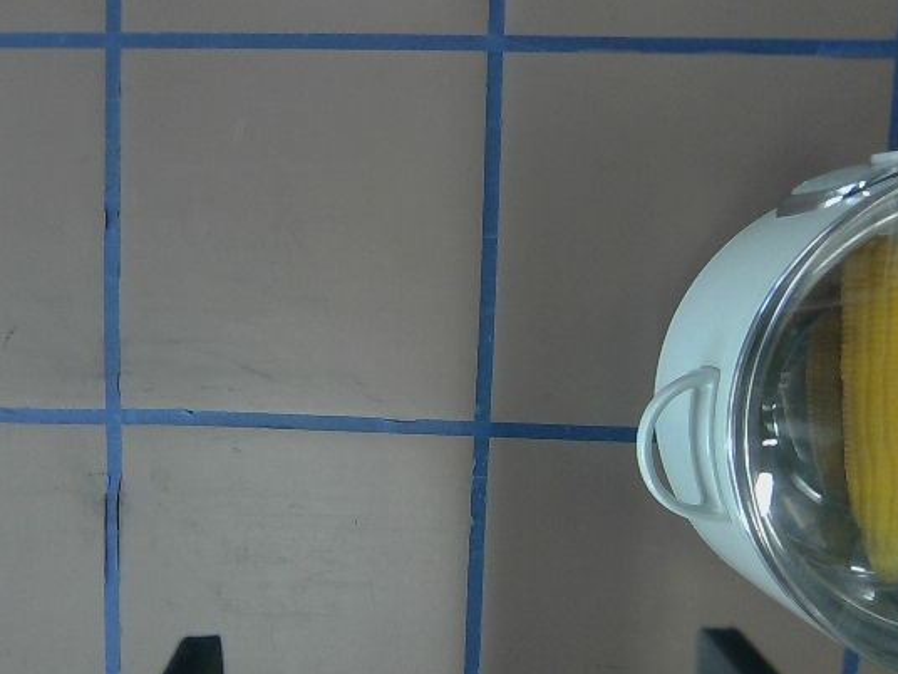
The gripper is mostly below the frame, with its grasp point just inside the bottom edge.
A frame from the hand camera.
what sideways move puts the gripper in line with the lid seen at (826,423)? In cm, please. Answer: Maybe 22.6 centimeters to the right.
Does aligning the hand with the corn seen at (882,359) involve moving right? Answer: yes
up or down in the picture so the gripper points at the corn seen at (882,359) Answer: Up.
